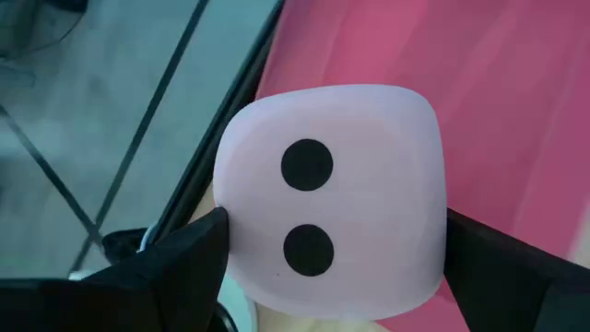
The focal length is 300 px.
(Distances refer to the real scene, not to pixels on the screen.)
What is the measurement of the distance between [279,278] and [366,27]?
23.5cm

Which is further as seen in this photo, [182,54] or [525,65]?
[182,54]

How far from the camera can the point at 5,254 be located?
2.139m

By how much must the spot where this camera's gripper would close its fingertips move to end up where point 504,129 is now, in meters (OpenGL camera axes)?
(0.136, 0.047, -0.099)

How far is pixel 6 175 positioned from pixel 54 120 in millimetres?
692

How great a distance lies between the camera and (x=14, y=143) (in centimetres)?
224.1

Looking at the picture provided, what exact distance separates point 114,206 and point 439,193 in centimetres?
193.8

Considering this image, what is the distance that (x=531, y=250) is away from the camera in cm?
7.2

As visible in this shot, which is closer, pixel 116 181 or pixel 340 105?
pixel 340 105

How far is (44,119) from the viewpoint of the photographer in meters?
2.088

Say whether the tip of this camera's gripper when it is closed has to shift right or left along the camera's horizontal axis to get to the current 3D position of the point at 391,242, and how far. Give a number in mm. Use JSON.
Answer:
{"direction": "right", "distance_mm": 19}

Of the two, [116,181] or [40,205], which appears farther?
[40,205]

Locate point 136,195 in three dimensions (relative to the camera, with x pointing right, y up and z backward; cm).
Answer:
(-87.3, -14.9, -161.3)

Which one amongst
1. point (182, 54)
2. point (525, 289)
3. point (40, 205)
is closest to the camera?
point (525, 289)

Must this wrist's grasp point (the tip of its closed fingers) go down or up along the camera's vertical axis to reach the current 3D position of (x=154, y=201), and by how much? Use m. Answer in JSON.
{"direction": "down", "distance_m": 0.153}

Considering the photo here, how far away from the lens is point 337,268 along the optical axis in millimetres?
98

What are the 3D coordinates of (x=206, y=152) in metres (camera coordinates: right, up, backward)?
(-0.095, 0.017, -0.310)

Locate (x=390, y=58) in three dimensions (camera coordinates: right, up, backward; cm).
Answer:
(7.8, 9.2, -24.8)

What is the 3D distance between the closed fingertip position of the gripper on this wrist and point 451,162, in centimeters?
15.6

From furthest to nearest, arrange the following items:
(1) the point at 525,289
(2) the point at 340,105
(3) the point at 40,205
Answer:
(3) the point at 40,205 → (2) the point at 340,105 → (1) the point at 525,289

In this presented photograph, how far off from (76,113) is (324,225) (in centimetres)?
236.7

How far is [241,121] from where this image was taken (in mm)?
104

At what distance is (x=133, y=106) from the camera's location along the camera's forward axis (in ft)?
5.560

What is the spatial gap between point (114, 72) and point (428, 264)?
2143 mm

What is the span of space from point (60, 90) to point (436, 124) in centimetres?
261.9

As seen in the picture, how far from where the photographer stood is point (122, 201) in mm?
1659

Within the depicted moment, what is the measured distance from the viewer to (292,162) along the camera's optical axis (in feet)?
0.322
